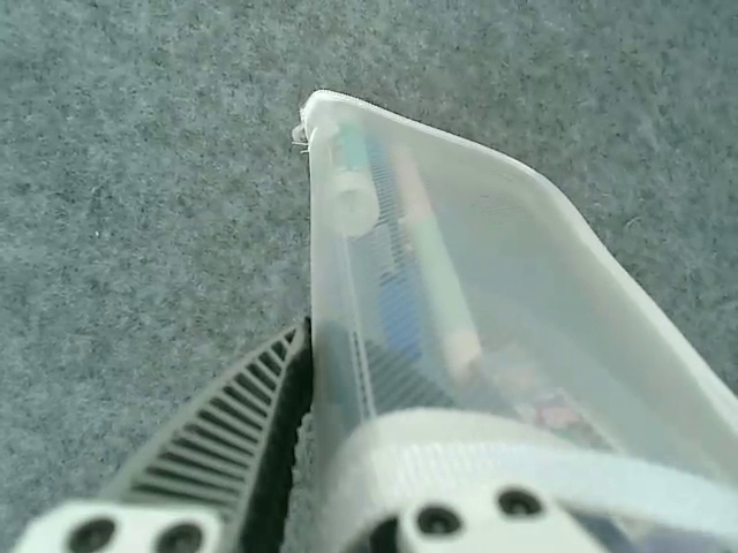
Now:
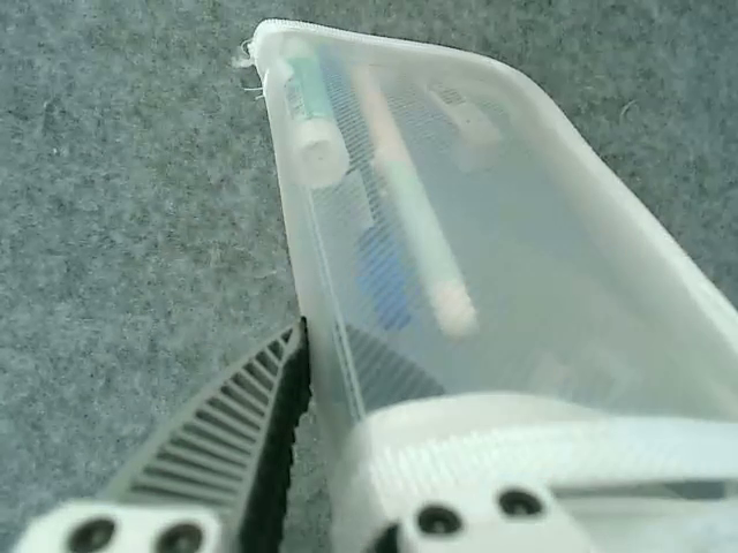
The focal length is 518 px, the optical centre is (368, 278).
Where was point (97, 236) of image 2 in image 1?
[126, 318]
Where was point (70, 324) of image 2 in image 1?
[88, 405]
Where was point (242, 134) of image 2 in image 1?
[278, 227]
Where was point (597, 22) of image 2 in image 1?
[603, 147]
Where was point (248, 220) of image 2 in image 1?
[276, 309]
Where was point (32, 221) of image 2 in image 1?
[64, 300]
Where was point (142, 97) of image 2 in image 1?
[187, 188]
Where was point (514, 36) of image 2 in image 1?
[530, 155]
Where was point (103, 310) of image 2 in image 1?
[122, 392]
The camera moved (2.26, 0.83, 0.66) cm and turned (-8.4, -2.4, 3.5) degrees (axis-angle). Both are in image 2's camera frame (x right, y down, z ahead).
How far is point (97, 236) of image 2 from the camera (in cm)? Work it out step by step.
In image 1: (126, 318)
Lens distortion: small
Without the rotation = (126, 318) rotated by (8.4, 2.4, -3.5) degrees = (153, 256)
Parallax in x = 153 - 97 = 56 px
Pixels from centre = 153 - 368 = -215 px
Depth = (focal length × move right - pixels from centre × move ahead) / parallax = (518 × 2.26 - (-215) × 0.66) / 56 = (1170.68 - (-141.9)) / 56 = 1312.58 / 56 = 23.4 cm
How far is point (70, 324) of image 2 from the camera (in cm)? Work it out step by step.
In image 1: (88, 405)
Lens distortion: small
Without the rotation = (88, 405) rotated by (8.4, 2.4, -3.5) degrees = (128, 340)
Parallax in x = 128 - 70 = 58 px
Pixels from centre = 128 - 368 = -240 px
Depth = (focal length × move right - pixels from centre × move ahead) / parallax = (518 × 2.26 - (-240) × 0.66) / 58 = (1170.68 - (-158.4)) / 58 = 1329.08 / 58 = 22.9 cm
